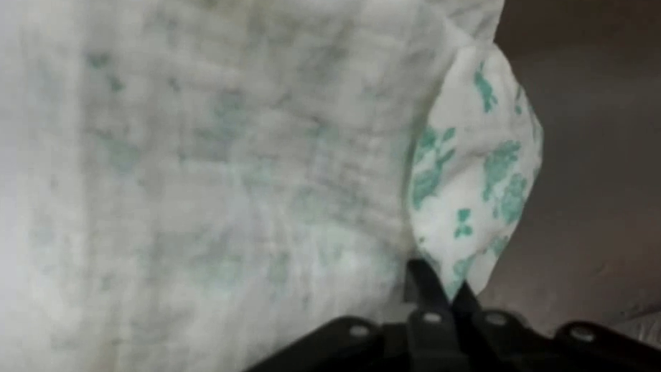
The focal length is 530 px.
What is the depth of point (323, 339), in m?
0.117
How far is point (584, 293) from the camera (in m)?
0.413
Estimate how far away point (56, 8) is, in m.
0.132
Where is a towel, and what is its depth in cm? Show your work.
Location: (285, 128)
Edge pixels: (29, 213), (520, 213)
Size in the image = 520 - 29 = 491 px
True size: about 14.7 cm
Distance = focal length * true size / size in the image = 530 * 14.7 / 491 = 15.9 cm
